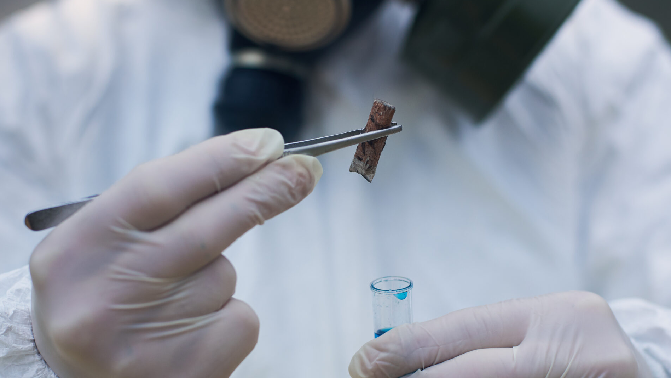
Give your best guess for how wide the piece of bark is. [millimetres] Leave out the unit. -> 10
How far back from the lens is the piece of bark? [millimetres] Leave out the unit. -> 255
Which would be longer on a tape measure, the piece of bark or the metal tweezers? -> metal tweezers
